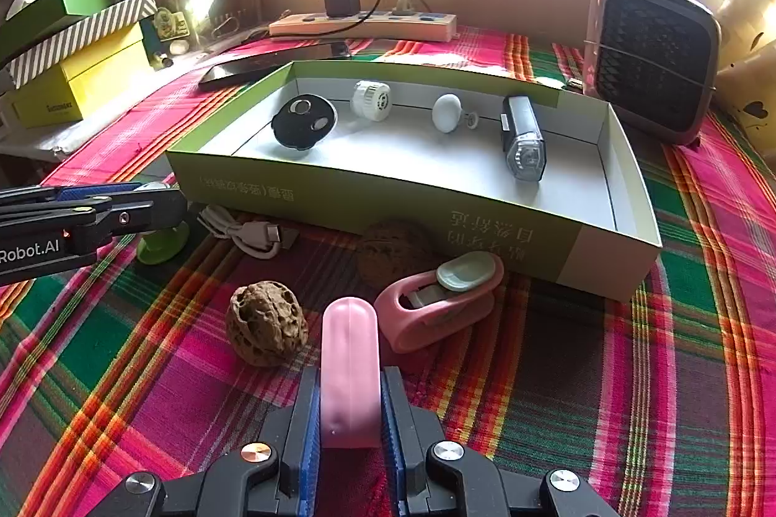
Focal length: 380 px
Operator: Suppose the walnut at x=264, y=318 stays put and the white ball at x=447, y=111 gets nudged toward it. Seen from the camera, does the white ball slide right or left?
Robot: Left
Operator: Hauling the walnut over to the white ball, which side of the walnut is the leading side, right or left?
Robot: Right
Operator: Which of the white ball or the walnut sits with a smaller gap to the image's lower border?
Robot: The walnut
